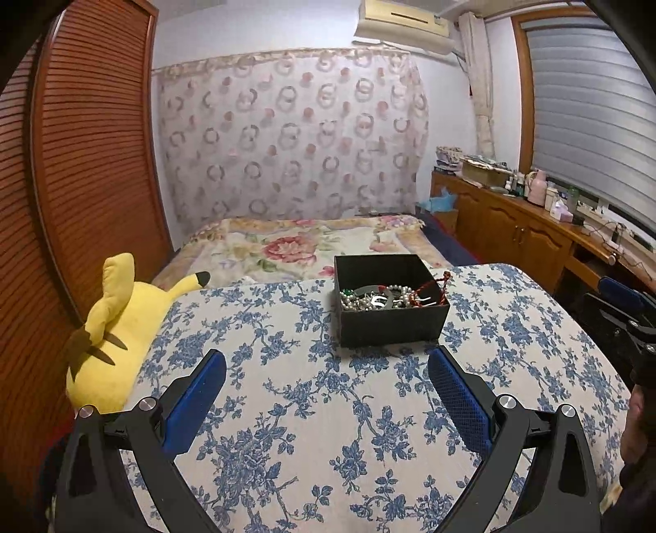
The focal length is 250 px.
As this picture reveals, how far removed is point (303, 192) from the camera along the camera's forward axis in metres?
2.039

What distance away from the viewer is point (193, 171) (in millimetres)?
1769

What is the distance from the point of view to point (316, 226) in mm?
1397

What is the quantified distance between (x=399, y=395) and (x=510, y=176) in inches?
77.76

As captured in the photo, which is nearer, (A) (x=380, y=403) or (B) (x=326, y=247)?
(A) (x=380, y=403)

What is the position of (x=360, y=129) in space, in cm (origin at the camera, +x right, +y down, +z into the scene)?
(27.0, -123.8, 181.8)

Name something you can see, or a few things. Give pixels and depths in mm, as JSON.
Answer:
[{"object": "desk", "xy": [312, 414], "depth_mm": 217}, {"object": "bed", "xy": [295, 246], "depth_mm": 1203}, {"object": "yellow plush toy", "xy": [119, 328], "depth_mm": 415}, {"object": "black jewelry box", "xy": [390, 301], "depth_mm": 301}]

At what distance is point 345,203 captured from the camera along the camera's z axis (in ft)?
7.049

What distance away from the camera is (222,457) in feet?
0.560

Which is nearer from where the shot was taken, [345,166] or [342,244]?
[342,244]

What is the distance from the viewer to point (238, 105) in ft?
5.135

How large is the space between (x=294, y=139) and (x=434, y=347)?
1.976 meters

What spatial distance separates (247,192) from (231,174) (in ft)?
0.693

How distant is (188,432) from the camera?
65mm

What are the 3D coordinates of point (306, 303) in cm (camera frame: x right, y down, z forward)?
(-3.1, 3.6, 36.6)

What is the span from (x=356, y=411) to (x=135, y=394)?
258mm

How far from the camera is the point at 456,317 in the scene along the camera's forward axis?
0.327m
